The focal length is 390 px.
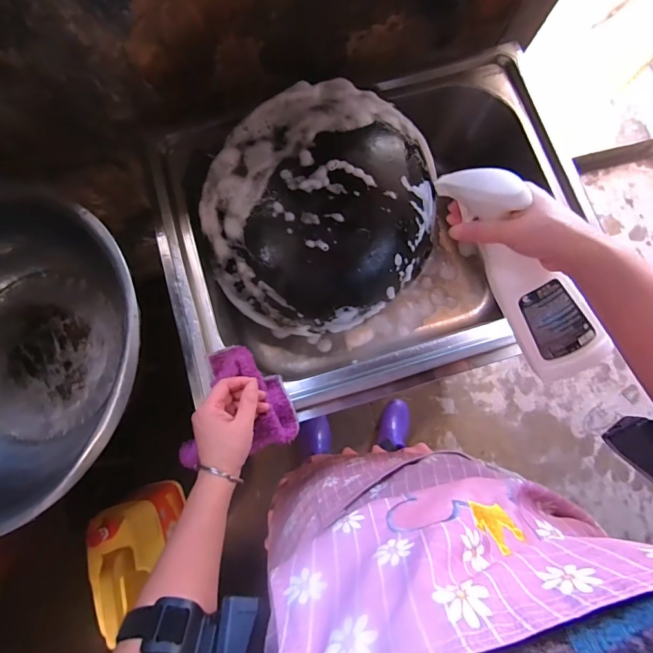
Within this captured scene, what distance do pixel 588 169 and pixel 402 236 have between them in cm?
124.1

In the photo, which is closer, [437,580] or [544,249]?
[437,580]

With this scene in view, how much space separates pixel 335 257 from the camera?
540 mm

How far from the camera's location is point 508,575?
0.660 feet

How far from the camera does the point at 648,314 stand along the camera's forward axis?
301 millimetres

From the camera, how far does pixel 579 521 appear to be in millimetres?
344

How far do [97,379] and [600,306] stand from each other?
58.9cm

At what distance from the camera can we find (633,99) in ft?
4.355

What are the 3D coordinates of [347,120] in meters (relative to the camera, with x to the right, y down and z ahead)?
(0.026, -0.277, 0.509)

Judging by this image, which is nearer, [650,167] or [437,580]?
[437,580]

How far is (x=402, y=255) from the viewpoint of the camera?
59.9 centimetres

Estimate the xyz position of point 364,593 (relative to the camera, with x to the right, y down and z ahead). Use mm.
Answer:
(18, 133, 204)

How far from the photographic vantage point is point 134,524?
891 mm

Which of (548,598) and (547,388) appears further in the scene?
(547,388)

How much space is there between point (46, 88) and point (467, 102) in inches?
23.76

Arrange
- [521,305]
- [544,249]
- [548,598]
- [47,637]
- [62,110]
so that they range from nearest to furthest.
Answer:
[548,598] → [544,249] → [521,305] → [62,110] → [47,637]

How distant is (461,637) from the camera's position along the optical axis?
168 mm

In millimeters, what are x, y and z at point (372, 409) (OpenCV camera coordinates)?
(143, 263, 1281)

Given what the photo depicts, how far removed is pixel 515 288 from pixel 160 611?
16.82 inches

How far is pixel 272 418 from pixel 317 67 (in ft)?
1.703

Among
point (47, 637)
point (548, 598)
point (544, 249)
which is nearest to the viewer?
point (548, 598)

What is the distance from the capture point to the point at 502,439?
1291 mm

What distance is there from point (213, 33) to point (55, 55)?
19.1 cm
